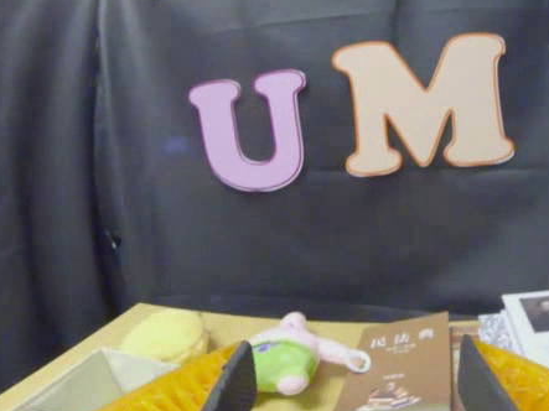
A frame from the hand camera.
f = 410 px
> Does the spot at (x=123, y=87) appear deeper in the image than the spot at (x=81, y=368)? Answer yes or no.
Yes
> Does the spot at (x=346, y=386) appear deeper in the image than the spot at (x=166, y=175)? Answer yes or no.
No
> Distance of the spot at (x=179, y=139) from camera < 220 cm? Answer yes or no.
Yes
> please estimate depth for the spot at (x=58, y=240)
Approximately 101 cm
